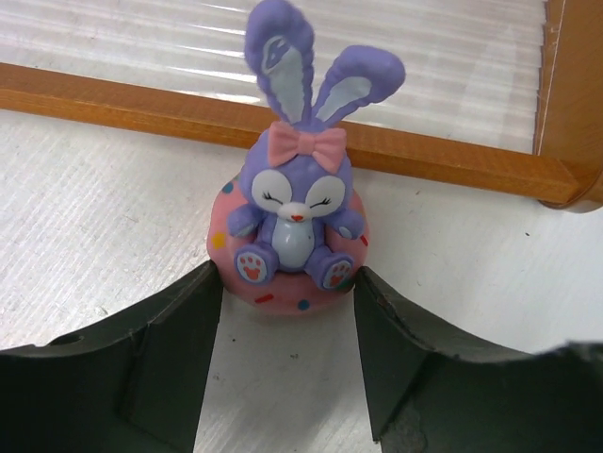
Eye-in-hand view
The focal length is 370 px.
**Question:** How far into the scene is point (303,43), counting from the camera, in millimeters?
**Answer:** 82

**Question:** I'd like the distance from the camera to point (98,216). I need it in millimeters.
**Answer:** 151

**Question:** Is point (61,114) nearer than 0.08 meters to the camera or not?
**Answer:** no

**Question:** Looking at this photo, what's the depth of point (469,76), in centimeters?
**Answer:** 17

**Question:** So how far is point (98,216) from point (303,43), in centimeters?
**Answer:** 11

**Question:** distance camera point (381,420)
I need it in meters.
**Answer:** 0.10

